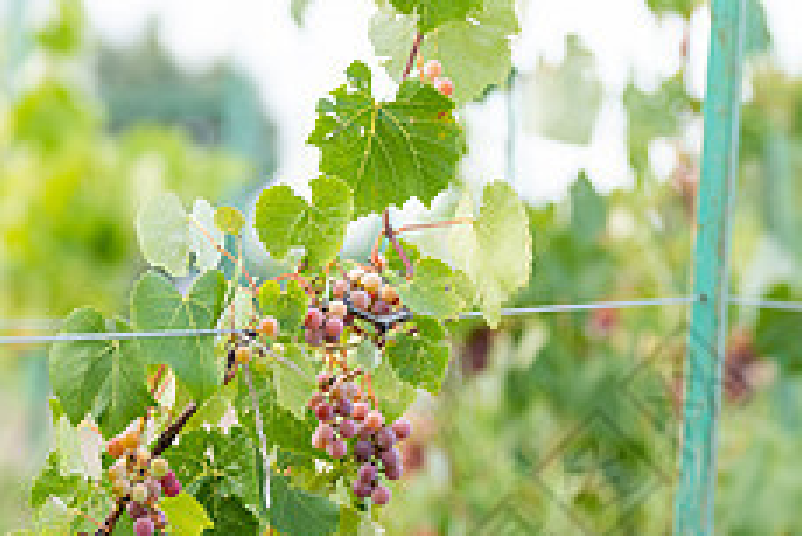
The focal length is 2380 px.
Camera distance of the bunch of grapes at column 358, row 436 (metres)? A rough figure will do. 1.7 m
Quick one: depth of pixel column 393, row 369 (metres)? A rough figure will do. 1.7 m
Can you tell if the vine stem at column 103, row 527 is more than 2.4 m away from the camera? Yes or no? No
i need the depth for pixel column 337, row 120
(Unit: metres) A rough figure will do. 1.7 m
How far are the vine stem at column 103, row 527 and the bunch of grapes at column 358, row 436 from each other (metres)? A rough figure will do. 0.2 m
Length of the straight line joining pixel column 299, row 380 and pixel column 337, row 120 (metres)? A rough figure will do. 0.2 m
Estimate depth: pixel column 211, row 320. (Unit: metres) A rough figure will do. 1.7 m
